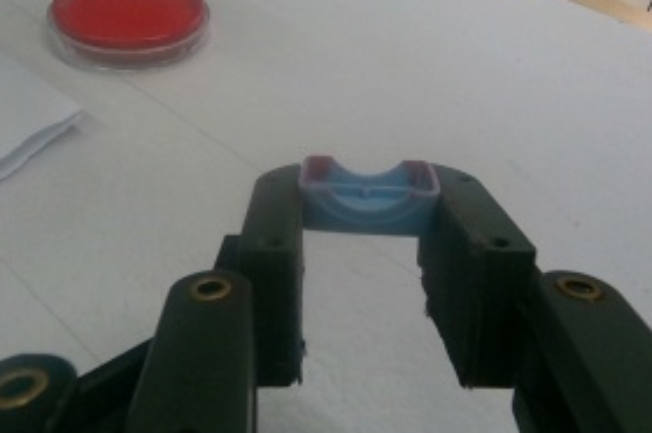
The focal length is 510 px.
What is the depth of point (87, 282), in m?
0.16
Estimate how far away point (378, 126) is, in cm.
24.1
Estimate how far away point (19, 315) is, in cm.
15.4
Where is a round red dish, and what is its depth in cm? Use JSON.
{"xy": [129, 19], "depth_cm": 25.3}
